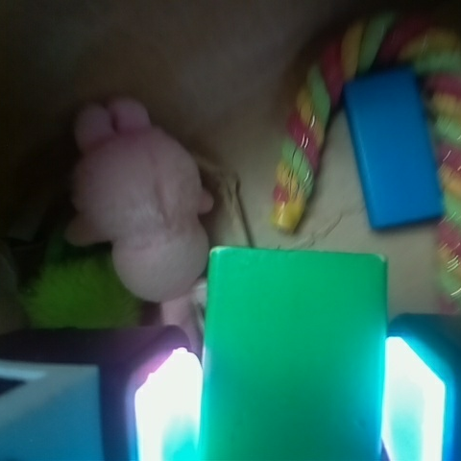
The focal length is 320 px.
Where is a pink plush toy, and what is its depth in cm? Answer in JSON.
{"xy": [140, 197], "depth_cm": 11.1}
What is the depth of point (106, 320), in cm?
12.7
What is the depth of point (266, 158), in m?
0.155
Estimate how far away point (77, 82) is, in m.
0.108
